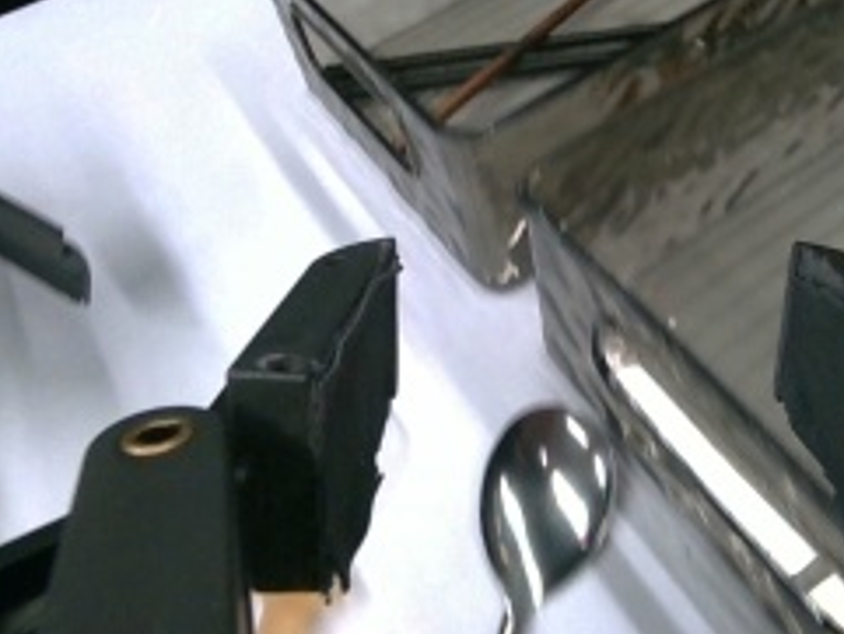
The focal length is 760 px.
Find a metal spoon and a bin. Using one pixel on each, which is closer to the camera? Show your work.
Metal spoon: pixel (544, 509), depth ~ 20.2 cm
Bin: pixel (474, 29), depth ~ 34.9 cm
Depths: 20.2 < 34.9
Closer: metal spoon
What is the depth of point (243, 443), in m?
0.069
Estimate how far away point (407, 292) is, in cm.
26.5
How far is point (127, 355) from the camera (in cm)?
26.2
